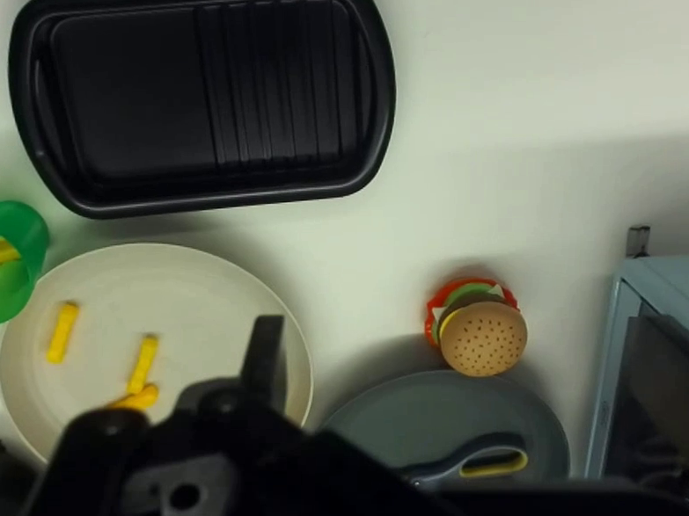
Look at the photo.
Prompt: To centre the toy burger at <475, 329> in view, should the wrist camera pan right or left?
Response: right

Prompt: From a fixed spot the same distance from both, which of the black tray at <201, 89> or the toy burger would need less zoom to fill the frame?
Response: the black tray

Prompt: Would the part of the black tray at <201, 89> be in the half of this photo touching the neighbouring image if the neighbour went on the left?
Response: yes

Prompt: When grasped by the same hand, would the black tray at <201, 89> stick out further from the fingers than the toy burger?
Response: yes

